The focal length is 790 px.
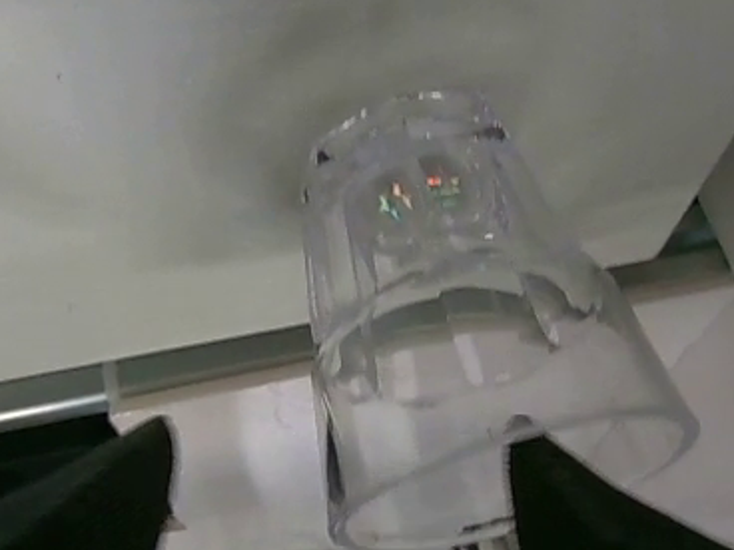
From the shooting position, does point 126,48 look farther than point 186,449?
No

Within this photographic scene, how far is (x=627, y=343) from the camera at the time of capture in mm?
131

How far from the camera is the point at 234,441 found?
9.88 inches

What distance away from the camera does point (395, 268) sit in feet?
0.445

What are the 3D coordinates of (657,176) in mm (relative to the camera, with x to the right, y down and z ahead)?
(70, -24, 191)

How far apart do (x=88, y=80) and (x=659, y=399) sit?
10.5cm

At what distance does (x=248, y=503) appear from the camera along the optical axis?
0.310 m

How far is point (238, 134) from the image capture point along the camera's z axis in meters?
0.146

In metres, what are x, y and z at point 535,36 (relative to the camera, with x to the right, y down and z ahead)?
(0.030, -0.042, 0.143)

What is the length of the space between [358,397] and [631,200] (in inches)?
3.99

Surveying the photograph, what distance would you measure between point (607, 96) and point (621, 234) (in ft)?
0.195

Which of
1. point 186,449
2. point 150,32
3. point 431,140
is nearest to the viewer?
point 150,32

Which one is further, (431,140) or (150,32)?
(431,140)

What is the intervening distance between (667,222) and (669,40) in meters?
0.071

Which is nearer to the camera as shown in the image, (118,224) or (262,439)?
(118,224)

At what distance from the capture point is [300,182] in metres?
0.162

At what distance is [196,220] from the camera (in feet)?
0.542

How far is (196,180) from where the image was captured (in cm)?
15.5

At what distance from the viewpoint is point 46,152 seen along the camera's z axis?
0.139 m

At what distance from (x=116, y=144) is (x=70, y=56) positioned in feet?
0.068

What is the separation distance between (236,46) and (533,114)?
0.207ft

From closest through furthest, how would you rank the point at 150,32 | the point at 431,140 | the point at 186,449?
the point at 150,32, the point at 431,140, the point at 186,449

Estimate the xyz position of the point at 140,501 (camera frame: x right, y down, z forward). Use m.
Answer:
(-0.037, 0.037, 0.125)
